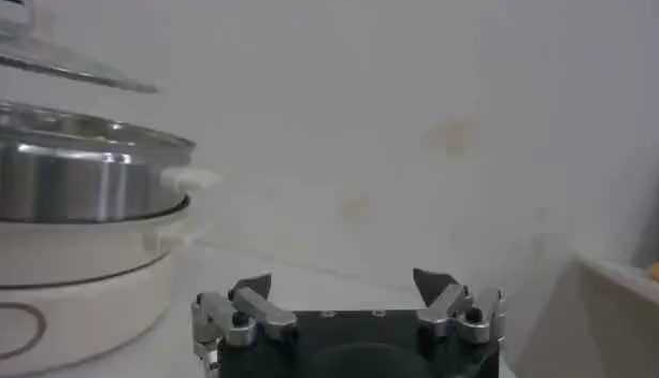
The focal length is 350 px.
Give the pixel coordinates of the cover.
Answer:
(56,60)

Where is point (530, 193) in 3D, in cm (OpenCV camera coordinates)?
(38.9, 1.0, 67.5)

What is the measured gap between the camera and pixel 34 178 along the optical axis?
0.271 metres

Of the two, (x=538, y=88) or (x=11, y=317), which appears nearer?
(x=11, y=317)

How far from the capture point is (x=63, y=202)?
0.285 metres

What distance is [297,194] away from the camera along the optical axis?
69.7cm

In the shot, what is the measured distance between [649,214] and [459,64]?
0.470 m

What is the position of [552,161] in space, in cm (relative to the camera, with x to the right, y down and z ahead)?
(42.5, -5.2, 66.7)

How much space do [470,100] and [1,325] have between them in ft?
2.337

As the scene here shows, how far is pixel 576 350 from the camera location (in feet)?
2.340

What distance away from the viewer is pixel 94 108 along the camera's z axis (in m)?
0.710

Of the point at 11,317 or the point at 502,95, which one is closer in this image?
the point at 11,317

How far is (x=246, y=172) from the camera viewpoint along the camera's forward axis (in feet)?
2.292

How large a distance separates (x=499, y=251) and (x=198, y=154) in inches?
24.82

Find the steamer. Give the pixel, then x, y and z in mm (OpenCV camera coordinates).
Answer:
(80, 175), at (-208, -11, 288)

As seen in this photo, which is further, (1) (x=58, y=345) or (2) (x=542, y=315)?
(2) (x=542, y=315)

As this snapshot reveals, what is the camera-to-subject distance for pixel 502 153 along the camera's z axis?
0.669 meters

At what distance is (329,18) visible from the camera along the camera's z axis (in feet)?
2.162

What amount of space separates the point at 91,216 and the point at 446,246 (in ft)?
1.961
